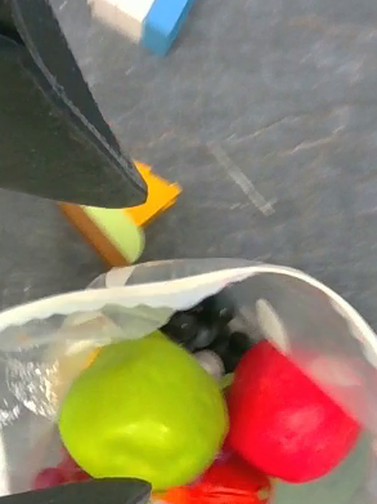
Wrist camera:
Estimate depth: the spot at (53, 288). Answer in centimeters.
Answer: 39.5cm
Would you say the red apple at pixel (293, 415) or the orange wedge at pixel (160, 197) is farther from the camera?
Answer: the orange wedge
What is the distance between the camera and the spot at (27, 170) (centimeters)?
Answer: 12.2cm
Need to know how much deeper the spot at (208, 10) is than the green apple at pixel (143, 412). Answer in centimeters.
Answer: 22.0cm
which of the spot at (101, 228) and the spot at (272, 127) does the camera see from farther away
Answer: the spot at (272, 127)
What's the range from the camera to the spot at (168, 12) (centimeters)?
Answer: 40.6cm
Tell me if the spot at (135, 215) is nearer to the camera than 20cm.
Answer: nope
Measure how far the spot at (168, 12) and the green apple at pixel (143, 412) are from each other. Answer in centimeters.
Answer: 28.8cm
